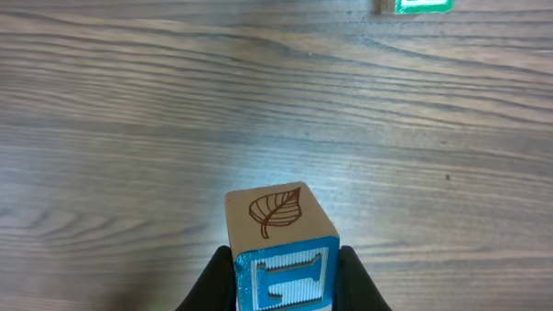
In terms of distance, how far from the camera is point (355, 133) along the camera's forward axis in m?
0.218

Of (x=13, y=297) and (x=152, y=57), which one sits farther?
(x=13, y=297)

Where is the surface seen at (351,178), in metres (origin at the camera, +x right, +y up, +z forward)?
(0.059, -0.019, 0.235)

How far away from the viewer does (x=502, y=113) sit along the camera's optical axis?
0.205m

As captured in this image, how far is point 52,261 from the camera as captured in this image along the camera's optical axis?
296mm

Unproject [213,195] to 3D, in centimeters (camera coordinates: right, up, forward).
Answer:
(-5.2, -3.3, 25.0)

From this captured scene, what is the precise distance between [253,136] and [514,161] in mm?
198

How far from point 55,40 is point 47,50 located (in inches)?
0.40

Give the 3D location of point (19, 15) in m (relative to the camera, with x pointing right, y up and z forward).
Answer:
(-0.167, 0.091, 0.195)

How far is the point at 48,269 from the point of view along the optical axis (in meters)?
0.302

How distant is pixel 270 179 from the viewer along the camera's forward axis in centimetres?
24.0

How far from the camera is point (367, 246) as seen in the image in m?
0.264

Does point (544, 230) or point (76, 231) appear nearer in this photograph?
point (544, 230)

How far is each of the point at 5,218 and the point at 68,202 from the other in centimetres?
6.8

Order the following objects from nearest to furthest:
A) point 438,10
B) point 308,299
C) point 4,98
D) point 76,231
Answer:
point 308,299
point 438,10
point 4,98
point 76,231

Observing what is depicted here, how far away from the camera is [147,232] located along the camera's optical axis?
272mm

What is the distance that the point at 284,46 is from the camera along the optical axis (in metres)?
0.194

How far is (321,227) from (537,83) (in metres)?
0.206

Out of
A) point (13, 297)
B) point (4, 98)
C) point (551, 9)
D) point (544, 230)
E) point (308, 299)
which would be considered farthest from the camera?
point (13, 297)

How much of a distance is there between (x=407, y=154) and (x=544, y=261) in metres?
0.175

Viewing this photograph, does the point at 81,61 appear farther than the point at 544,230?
No

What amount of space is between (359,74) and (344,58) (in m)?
0.015

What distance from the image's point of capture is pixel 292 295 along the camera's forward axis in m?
0.089
